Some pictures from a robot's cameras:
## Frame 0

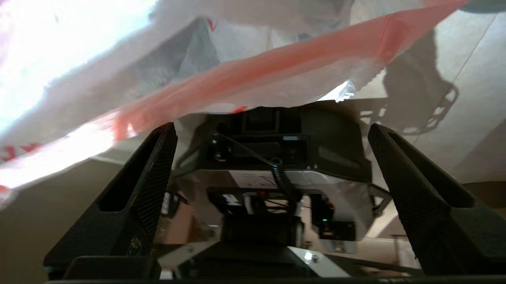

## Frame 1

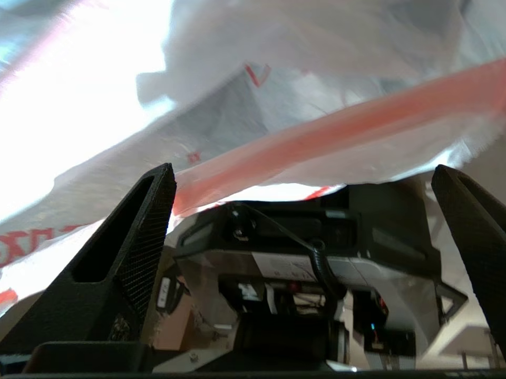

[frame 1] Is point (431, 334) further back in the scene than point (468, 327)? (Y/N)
N
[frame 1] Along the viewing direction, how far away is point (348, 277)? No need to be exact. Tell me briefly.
About 50 centimetres.
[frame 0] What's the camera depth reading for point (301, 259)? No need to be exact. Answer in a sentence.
That's 43 centimetres.
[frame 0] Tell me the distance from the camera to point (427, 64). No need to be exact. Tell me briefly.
Depth: 53 centimetres.
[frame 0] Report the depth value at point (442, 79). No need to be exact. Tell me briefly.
Estimated at 56 centimetres.
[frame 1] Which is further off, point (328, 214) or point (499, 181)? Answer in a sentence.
The more distant is point (499, 181).
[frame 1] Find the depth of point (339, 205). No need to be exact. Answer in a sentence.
The depth is 56 centimetres.
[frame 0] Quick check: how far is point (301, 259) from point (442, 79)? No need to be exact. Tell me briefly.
Estimated: 49 centimetres.
